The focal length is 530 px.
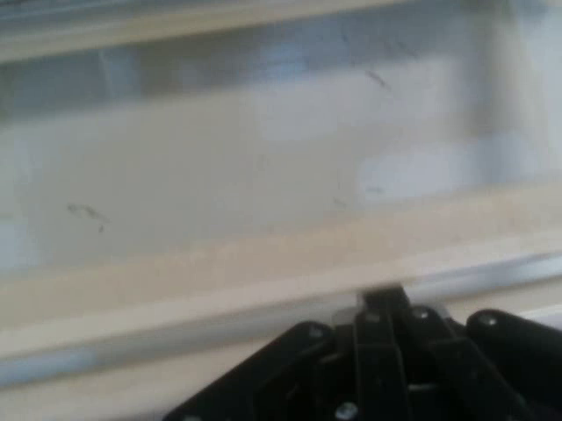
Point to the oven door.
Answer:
(263,184)

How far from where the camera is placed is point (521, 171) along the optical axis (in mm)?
205
